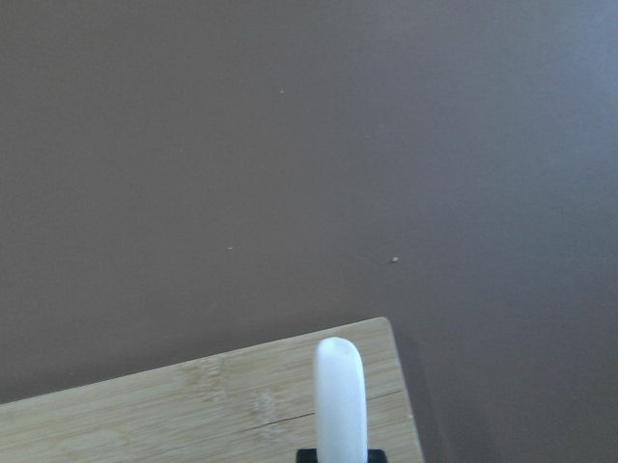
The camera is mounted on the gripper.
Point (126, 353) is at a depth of 22 cm.
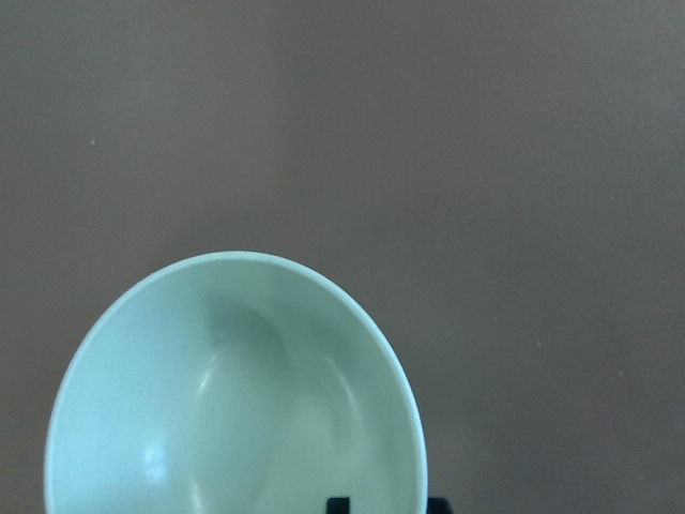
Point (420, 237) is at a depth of 20 cm.
